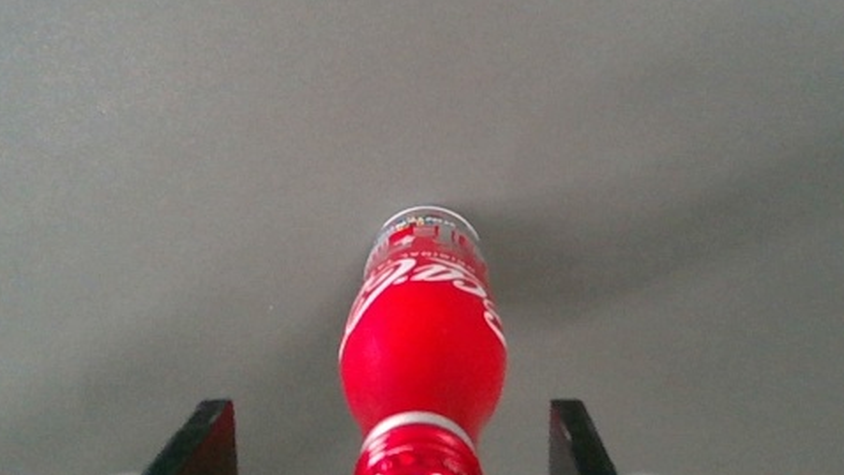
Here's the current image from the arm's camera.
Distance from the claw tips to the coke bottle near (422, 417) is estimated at 0.9 centimetres.
